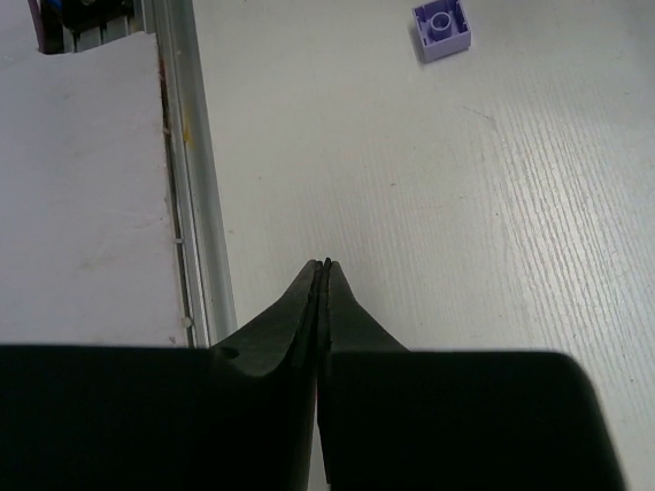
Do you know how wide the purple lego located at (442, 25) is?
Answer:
Best guess: 3.2 centimeters.
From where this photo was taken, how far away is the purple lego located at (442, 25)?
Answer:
Roughly 31.0 centimeters.
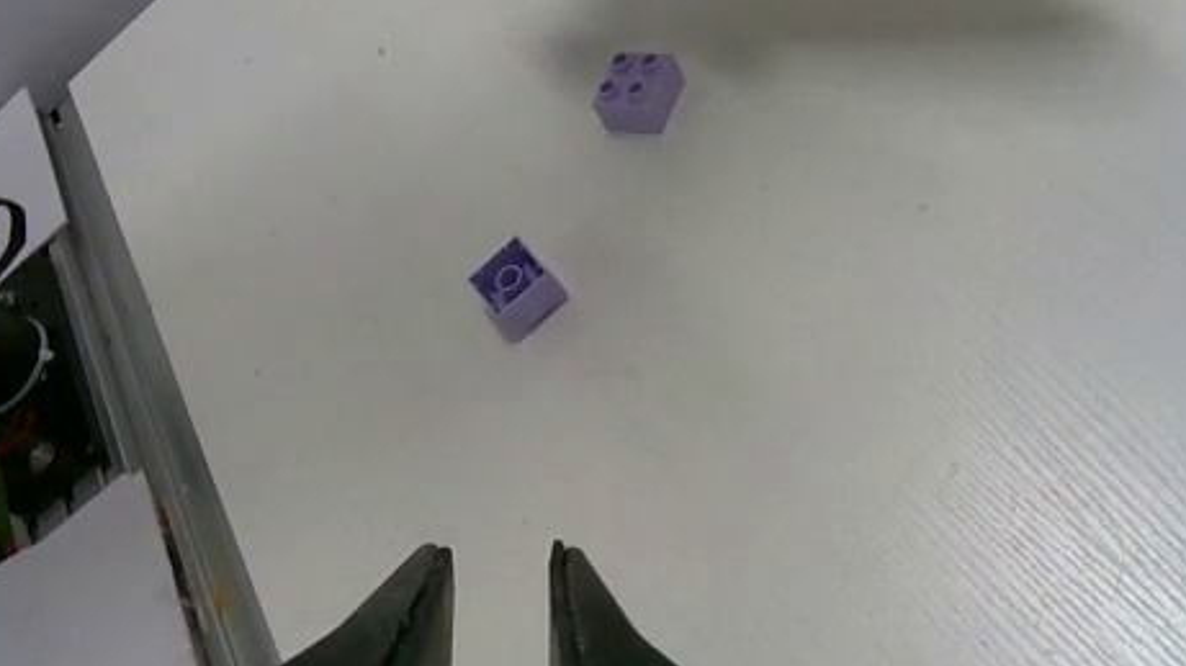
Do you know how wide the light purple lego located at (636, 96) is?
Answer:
Best guess: 3.9 centimeters.
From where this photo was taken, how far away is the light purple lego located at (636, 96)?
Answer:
Roughly 46.8 centimeters.
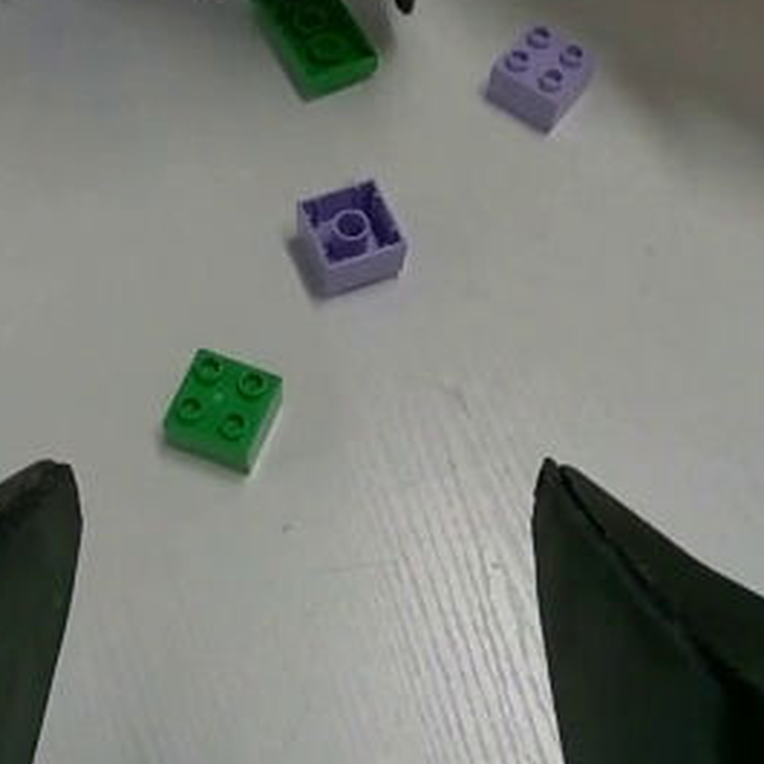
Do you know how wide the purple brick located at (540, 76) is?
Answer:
Best guess: 3.5 centimeters.
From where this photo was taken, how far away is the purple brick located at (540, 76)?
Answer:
Roughly 45.0 centimeters.
